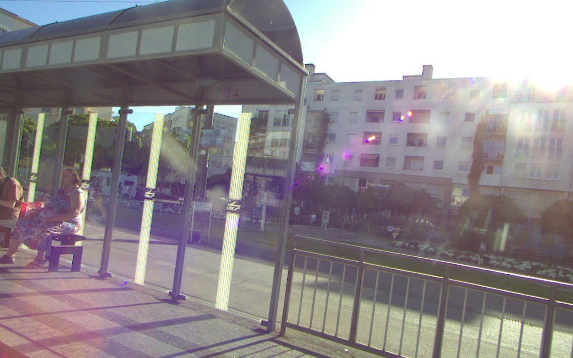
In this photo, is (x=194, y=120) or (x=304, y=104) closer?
(x=304, y=104)

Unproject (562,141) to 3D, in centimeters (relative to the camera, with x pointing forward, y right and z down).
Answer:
(4414, 2838, -368)

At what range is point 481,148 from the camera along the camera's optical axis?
4793 centimetres

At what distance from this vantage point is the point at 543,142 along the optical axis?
48476mm

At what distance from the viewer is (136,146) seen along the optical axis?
47404mm

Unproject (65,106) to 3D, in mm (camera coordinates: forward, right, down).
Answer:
(5966, -3270, -1030)

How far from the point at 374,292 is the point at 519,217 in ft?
124

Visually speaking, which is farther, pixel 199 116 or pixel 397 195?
pixel 397 195

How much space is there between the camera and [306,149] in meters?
58.1

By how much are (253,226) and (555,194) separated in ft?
125

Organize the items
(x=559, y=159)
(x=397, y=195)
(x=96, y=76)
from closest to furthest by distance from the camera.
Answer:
(x=96, y=76) < (x=397, y=195) < (x=559, y=159)

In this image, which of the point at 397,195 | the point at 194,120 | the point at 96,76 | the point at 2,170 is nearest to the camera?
the point at 194,120

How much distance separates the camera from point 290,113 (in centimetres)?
418

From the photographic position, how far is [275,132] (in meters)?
60.5

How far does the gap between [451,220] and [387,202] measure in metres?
27.2

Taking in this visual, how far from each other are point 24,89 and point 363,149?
1983 inches

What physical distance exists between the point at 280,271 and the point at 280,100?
6.05 metres

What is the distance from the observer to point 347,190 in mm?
48708

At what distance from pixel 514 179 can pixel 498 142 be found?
5.34 metres

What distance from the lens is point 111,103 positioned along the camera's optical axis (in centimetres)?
556

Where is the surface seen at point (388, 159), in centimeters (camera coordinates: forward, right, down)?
(5307, 1292, -225)

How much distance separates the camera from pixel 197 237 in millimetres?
12300
